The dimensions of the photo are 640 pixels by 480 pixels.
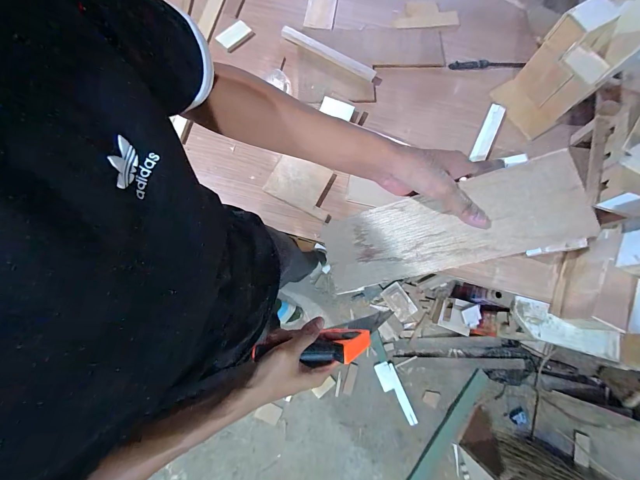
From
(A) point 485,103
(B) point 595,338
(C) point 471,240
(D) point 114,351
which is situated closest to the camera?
(D) point 114,351

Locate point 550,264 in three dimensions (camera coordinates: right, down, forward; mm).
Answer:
(565, 60, 720)

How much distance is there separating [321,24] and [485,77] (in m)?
0.508

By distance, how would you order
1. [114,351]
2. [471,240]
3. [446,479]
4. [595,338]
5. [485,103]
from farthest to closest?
[446,479] > [485,103] > [595,338] > [471,240] > [114,351]

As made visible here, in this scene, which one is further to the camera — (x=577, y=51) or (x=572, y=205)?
(x=577, y=51)

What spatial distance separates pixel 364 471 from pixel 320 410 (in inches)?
11.33

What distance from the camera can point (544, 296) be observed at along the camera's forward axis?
0.702 metres

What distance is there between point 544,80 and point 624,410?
1.233m

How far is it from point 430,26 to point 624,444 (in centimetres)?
156.3

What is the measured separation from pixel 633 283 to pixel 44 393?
3.004ft

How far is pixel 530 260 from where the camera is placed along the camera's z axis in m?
0.722

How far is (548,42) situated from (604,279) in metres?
0.570

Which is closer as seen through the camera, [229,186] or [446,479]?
[229,186]

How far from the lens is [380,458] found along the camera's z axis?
124.2 cm

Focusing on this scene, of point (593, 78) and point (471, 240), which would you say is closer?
point (471, 240)

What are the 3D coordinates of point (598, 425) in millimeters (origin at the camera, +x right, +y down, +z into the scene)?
(1049, 700, 1108)

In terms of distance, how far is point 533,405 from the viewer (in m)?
1.278

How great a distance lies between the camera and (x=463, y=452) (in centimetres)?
121.3

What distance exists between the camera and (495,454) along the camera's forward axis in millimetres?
1225

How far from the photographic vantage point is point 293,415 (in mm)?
1300

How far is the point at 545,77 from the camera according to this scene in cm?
75.1

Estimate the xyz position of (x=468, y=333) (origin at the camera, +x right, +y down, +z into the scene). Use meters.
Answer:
(0.671, 0.424, 1.327)

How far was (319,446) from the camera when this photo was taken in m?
1.267
